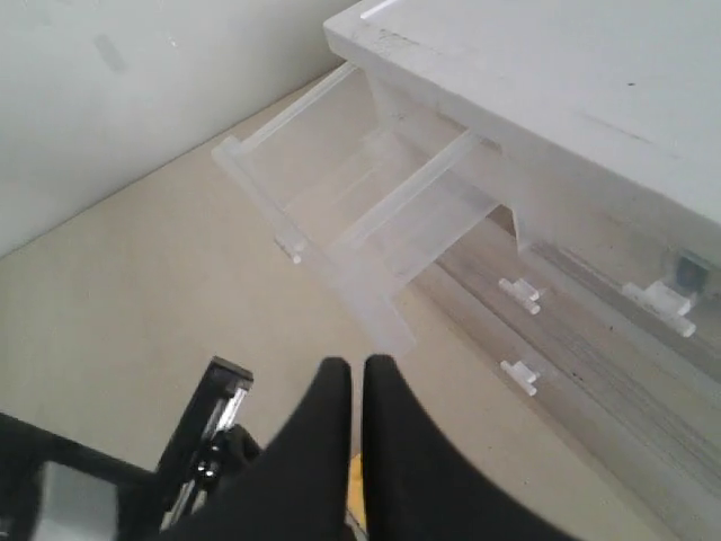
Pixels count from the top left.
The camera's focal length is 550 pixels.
**Question:** Which is closer to the camera if you compare the surface at [401, 362] and the surface at [443, 477]?
**Answer:** The surface at [443, 477].

**Question:** How much distance separates the camera from the surface at [639, 380]? (Unit: centimeters) A rough figure will do.
**Answer:** About 28 centimeters.

**Question:** the depth at the surface at [667, 28]? (Unit: centimeters) A rough figure will do.
**Answer:** About 25 centimeters.

